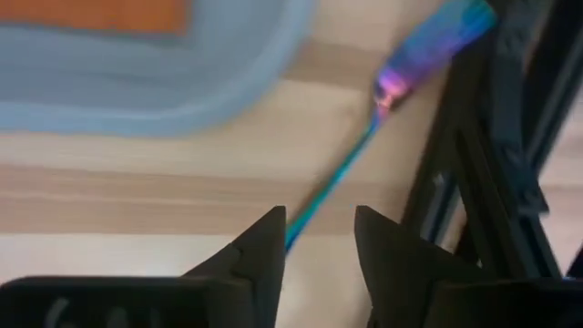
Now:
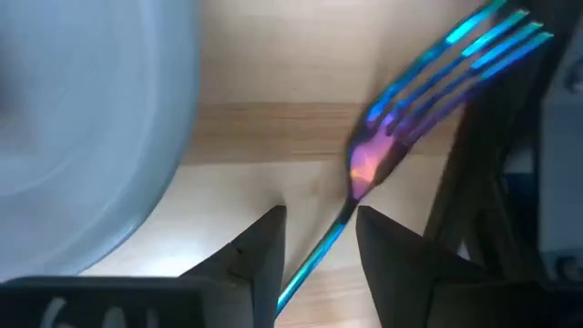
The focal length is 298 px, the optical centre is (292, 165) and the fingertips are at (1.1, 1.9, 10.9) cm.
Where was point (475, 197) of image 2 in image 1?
[456, 117]
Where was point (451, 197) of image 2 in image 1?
[440, 131]
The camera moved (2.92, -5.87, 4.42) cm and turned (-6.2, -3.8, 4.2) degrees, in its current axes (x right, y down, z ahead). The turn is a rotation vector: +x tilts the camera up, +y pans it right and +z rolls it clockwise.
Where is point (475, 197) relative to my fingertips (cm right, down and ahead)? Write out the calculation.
Same point in image 1: (456, 117)
Lens distortion: small
Without the rotation = (456, 117) rotated by (6.2, 3.8, -4.2) degrees = (482, 67)
Shift in y = 67 − 197 = -130 px
Pixels from centre = 67 − 165 = -98 px
Depth = (focal length × move down − pixels from centre × move ahead) ÷ shift = (298 × (-5.87) − (-98) × 4.42) ÷ (-130) = (-1749.26 − (-433.16)) ÷ (-130) = -1316.1 ÷ (-130) = 10.1 cm
Right of the camera = (x − centre x) × depth ÷ focal length = (475 − 292) × 10.1 ÷ 298 = 6.2 cm
Down from the camera = (y − centre y) × depth ÷ focal length = (197 − 165) × 10.1 ÷ 298 = 1.1 cm
From the fingertips = (right, down, depth) − fingertips = (6.2, 1.1, 10.1) − (1.1, 1.9, 10.9) = (5.1, -0.8, -0.8) cm
Would closing now pinch that exact spot? no
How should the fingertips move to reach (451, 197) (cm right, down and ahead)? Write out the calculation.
Same point in image 1: (440, 131)
Lens distortion: small
Without the rotation = (440, 131) rotated by (6.2, 3.8, -4.2) degrees = (465, 84)
Shift in y = 84 − 197 = -113 px
Pixels from centre = 84 − 165 = -81 px
Depth = (focal length × move down − pixels from centre × move ahead) ÷ shift = (298 × (-5.87) − (-81) × 4.42) ÷ (-113) = (-1749.26 − (-358.02)) ÷ (-113) = -1391.24 ÷ (-113) = 12.3 cm
Right of the camera = (x − centre x) × depth ÷ focal length = (451 − 292) × 12.3 ÷ 298 = 6.6 cm
Down from the camera = (y − centre y) × depth ÷ focal length = (197 − 165) × 12.3 ÷ 298 = 1.3 cm
From the fingertips = (right, down, depth) − fingertips = (6.6, 1.3, 12.3) − (1.1, 1.9, 10.9) = (5.5, -0.6, 1.4) cm
Would closing now pinch that exact spot? no
